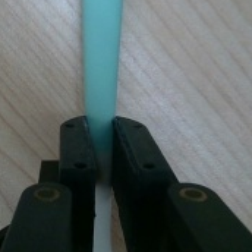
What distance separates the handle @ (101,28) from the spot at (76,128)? Roughly 1.1 inches
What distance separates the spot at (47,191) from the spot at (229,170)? Roughly 3.0 inches
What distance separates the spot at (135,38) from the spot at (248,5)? Roughly 1.6 inches
